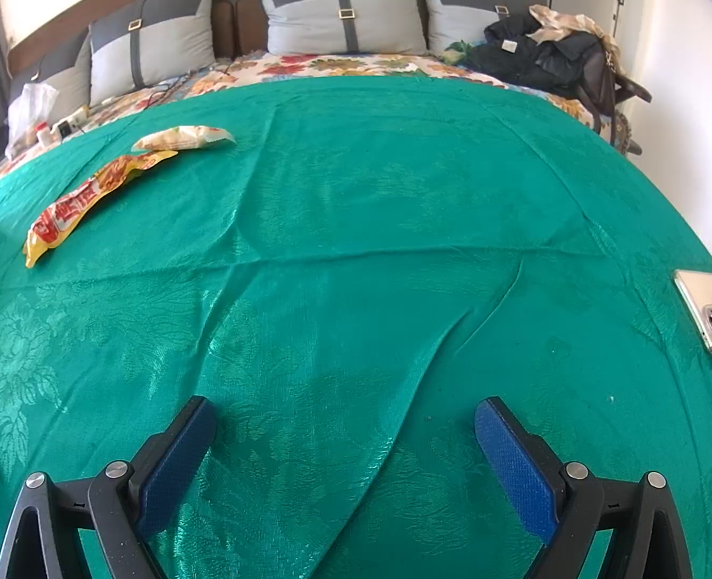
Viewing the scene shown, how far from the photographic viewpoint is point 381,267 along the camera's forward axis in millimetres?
156

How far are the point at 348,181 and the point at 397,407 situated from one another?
0.147 metres

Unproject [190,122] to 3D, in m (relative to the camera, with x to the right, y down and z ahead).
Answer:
(-0.186, -0.195, 0.307)

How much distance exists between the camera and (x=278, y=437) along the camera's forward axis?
0.343ft

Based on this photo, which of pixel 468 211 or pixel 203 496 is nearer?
pixel 203 496

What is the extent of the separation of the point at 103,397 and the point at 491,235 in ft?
0.702

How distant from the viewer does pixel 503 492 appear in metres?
0.091

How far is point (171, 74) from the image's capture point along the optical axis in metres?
0.842

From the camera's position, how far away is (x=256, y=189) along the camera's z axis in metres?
0.200

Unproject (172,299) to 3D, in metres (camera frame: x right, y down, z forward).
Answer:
(-0.089, 0.004, 0.143)

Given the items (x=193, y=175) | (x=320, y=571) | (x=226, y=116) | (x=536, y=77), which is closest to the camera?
(x=320, y=571)

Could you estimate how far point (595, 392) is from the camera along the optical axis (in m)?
0.113

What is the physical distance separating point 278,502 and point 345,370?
55mm

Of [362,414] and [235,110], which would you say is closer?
[362,414]

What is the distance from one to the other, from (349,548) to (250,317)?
10.0 cm

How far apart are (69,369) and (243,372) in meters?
0.100

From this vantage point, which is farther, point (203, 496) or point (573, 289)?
point (573, 289)

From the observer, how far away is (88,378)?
0.369 ft

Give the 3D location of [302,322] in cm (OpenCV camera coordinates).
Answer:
(-2.3, 1.4, 13.6)

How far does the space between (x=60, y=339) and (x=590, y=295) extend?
294 mm

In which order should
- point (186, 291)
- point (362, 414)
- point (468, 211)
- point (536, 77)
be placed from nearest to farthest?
point (362, 414) → point (186, 291) → point (468, 211) → point (536, 77)

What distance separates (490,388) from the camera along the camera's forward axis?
11.7cm

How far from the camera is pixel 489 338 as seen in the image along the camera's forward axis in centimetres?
13.1
